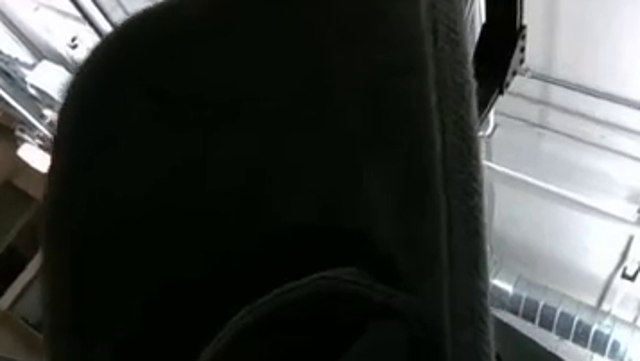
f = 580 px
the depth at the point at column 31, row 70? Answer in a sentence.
It's about 15.0 feet away.
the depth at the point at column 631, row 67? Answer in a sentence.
It's about 7.4 feet away.
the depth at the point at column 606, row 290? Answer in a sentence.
It's about 11.7 feet away.
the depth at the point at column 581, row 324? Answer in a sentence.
It's about 12.0 feet away.
